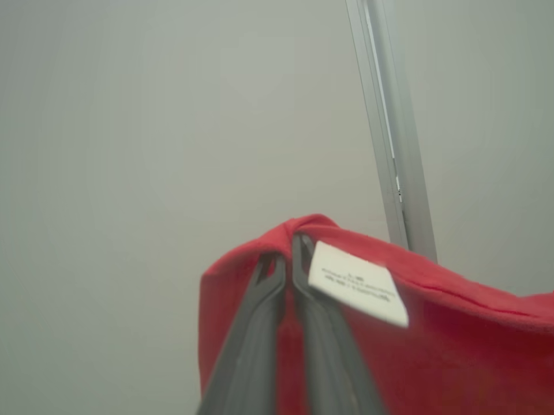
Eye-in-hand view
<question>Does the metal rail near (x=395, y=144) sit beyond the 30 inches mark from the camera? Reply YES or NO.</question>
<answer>NO.</answer>
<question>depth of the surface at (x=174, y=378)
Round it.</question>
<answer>13 inches.</answer>
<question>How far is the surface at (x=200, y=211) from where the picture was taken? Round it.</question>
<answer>14 inches.</answer>
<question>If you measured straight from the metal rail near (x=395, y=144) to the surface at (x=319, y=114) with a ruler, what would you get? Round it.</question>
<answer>5 inches.</answer>
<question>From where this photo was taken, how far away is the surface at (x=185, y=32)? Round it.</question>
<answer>15 inches.</answer>
